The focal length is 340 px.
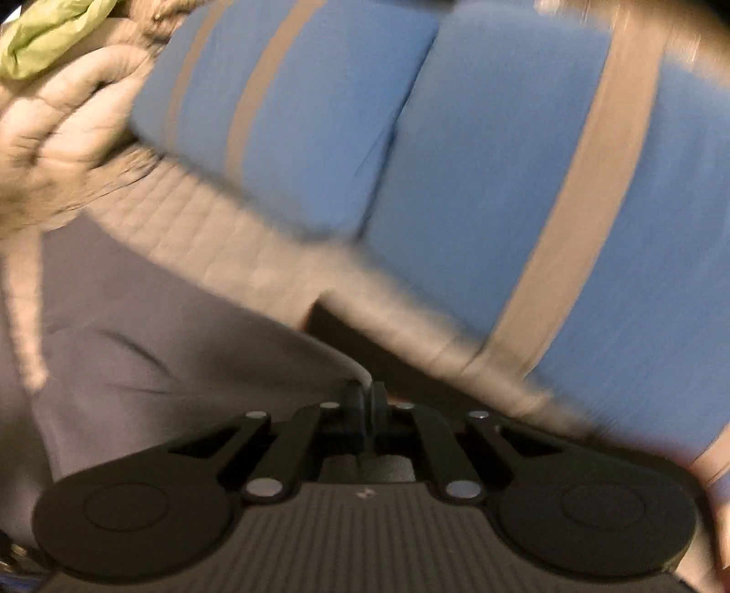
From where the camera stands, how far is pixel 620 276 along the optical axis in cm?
18.2

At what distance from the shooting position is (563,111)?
183 mm

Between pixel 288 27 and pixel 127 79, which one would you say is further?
pixel 127 79

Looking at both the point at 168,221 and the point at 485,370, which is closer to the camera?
the point at 485,370

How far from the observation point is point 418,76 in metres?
0.26

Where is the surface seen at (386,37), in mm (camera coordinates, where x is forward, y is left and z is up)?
(273, -25, 288)

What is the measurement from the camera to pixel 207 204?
401mm

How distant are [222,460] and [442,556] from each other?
4.7cm

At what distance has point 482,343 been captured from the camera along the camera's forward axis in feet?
0.89

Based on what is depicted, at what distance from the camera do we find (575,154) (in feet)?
0.61

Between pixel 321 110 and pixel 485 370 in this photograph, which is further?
pixel 321 110

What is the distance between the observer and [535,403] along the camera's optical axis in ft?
0.76

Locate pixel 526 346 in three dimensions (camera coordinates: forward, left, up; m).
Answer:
(0.243, -0.128, -0.029)

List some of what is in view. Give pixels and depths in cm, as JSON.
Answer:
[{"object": "blue sofa", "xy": [479, 150], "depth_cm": 23.0}]

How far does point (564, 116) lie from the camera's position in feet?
0.60

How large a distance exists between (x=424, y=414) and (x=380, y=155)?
0.29 m

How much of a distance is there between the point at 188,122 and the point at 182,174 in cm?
8.8

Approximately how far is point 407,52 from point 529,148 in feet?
0.58
